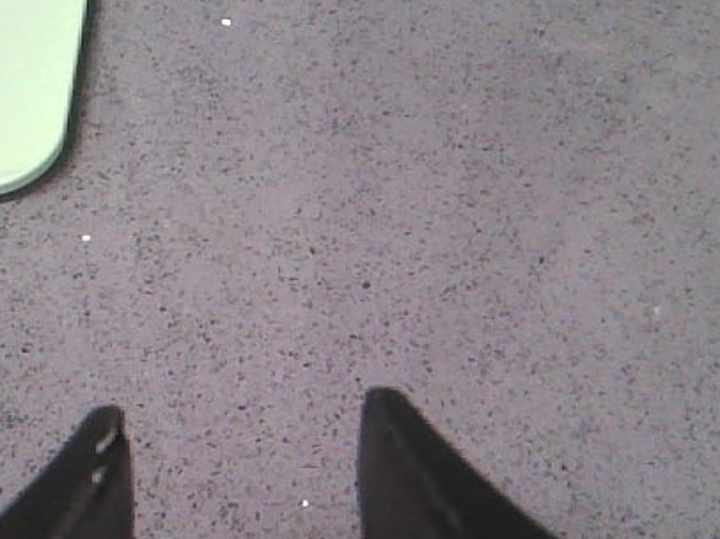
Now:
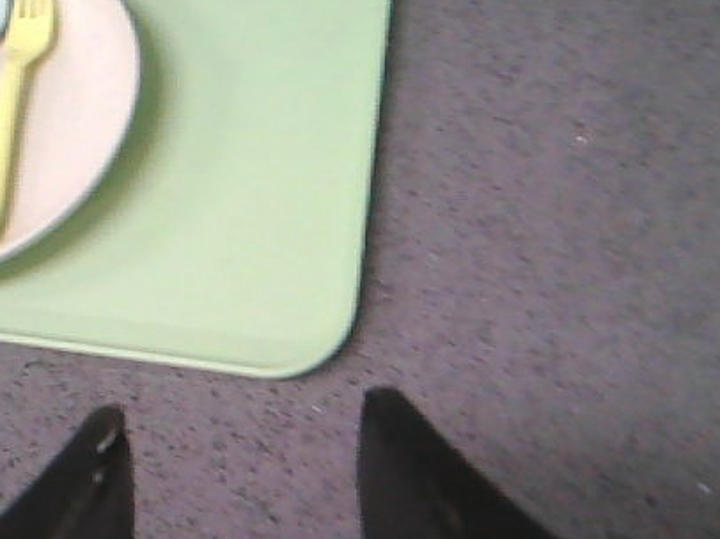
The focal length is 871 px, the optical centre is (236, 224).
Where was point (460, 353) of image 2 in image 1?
[159, 167]
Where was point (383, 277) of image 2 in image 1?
[95, 118]
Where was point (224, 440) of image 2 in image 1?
out of view
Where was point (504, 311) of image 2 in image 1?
[198, 133]
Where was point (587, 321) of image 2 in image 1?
[266, 136]
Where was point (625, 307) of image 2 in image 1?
[296, 123]
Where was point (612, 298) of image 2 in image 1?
[286, 118]
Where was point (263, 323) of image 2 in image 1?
out of view
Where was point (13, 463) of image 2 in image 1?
out of view
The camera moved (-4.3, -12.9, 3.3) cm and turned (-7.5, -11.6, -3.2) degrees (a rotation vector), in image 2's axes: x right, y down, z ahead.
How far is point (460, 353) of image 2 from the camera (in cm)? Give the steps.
In image 1: (159, 167)
Lens distortion: small
Without the rotation = (159, 167) rotated by (7.5, 11.6, 3.2) degrees = (343, 51)
Shift in y = 51 − 353 = -302 px
Pixels from centre = 51 − 224 = -173 px
Depth = (focal length × move down − pixels from centre × move ahead) / shift = (871 × (-12.9) − (-173) × 3.3) / (-302) = (-11235.9 − (-570.9)) / (-302) = -10665 / (-302) = 35.3 cm
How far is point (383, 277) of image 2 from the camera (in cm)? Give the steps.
In image 1: (95, 118)
Lens distortion: small
Without the rotation = (95, 118) rotated by (7.5, 11.6, 3.2) degrees = (281, -2)
Shift in y = -2 − 277 = -279 px
Pixels from centre = -2 − 224 = -226 px
Depth = (focal length × move down − pixels from centre × move ahead) / shift = (871 × (-12.9) − (-226) × 3.3) / (-279) = (-11235.9 − (-745.8)) / (-279) = -10490.1 / (-279) = 37.6 cm
